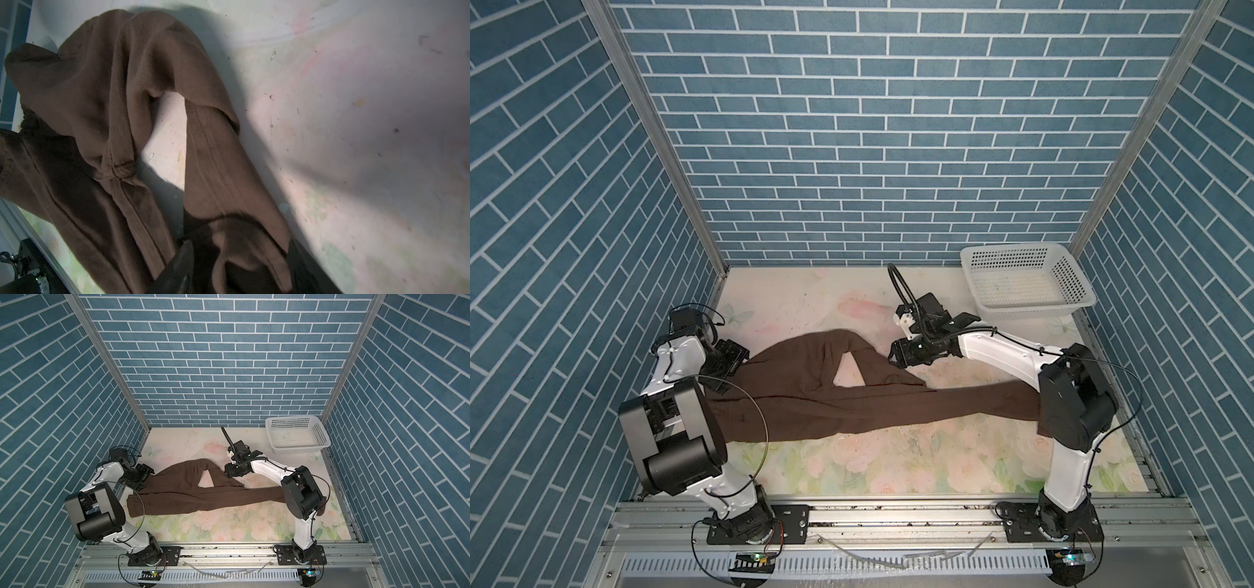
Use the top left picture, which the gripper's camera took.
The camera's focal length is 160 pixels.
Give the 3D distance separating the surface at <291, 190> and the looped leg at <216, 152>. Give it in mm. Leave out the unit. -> 77
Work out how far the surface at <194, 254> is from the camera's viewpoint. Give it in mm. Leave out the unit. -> 169
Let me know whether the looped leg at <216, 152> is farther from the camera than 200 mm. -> No
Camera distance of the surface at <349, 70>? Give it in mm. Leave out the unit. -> 135
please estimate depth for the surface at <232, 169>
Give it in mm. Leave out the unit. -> 149
